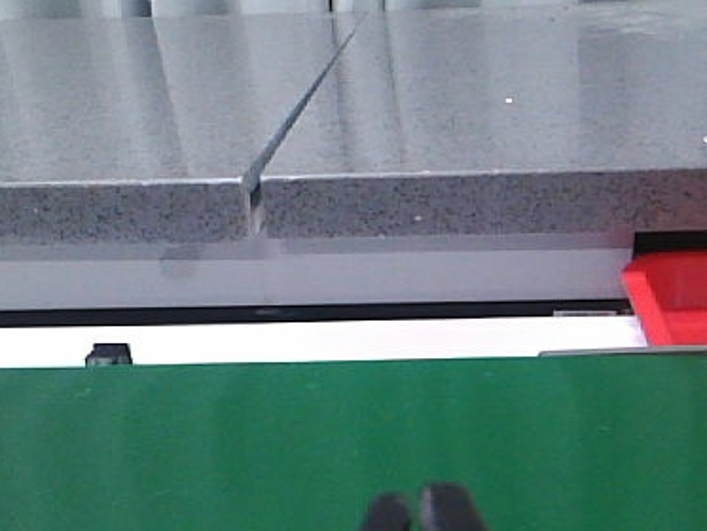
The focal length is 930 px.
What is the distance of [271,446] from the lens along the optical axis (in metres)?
0.336

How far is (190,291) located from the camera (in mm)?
585

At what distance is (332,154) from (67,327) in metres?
0.199

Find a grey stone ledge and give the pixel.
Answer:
[567,120]

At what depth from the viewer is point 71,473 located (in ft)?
1.088

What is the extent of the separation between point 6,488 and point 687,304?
38.5cm

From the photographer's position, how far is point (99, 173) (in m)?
0.555

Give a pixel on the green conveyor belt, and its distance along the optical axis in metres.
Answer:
(281,482), 0.316 metres

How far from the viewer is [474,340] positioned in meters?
0.538

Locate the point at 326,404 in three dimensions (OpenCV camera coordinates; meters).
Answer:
(-0.010, 0.054, 0.358)

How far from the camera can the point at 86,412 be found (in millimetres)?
368

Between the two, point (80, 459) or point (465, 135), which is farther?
point (465, 135)

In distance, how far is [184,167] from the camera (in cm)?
55.7

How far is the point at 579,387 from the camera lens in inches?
13.98

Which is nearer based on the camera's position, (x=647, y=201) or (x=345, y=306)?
(x=647, y=201)

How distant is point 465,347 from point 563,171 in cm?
11.3

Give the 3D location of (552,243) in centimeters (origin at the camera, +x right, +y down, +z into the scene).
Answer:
(11.6, -1.3, 54.0)

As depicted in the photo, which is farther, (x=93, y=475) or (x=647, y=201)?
(x=647, y=201)

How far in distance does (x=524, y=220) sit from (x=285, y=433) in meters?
0.235
